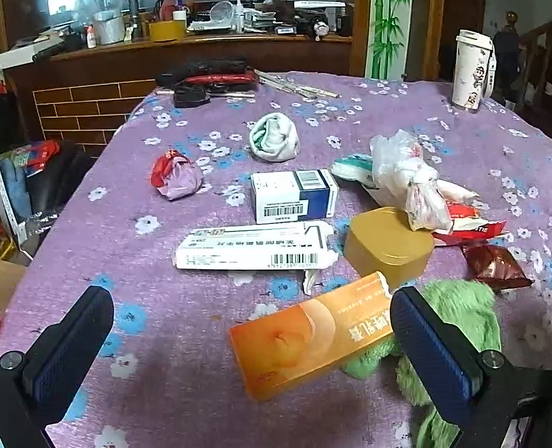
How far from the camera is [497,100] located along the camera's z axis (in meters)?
2.605

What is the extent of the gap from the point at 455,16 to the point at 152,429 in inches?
202.07

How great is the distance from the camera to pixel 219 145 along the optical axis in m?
0.425

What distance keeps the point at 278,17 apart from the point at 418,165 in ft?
2.642

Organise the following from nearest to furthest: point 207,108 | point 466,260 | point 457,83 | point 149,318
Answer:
point 149,318 → point 466,260 → point 207,108 → point 457,83

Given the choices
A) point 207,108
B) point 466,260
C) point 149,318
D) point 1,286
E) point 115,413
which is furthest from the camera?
point 207,108

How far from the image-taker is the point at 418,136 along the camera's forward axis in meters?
0.484

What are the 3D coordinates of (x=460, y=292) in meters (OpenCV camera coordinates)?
(0.106, 0.041, 0.164)

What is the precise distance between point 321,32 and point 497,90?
9.478ft

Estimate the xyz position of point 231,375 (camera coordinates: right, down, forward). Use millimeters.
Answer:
(-26, 95, 187)

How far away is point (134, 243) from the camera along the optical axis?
0.272m

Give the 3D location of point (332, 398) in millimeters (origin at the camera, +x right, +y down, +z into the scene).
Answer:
(36, 107, 177)

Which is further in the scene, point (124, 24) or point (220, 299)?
point (124, 24)

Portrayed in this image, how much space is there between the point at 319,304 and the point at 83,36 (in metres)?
1.064

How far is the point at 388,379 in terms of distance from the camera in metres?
0.187

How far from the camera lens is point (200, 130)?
46.3 centimetres

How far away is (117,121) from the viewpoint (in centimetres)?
90.7

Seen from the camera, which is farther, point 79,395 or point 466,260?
point 466,260

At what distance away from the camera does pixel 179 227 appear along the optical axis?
293 millimetres

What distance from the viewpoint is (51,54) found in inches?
29.63

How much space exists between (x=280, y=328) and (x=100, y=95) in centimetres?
97.7

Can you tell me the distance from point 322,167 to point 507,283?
25.0cm

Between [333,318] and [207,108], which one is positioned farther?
[207,108]
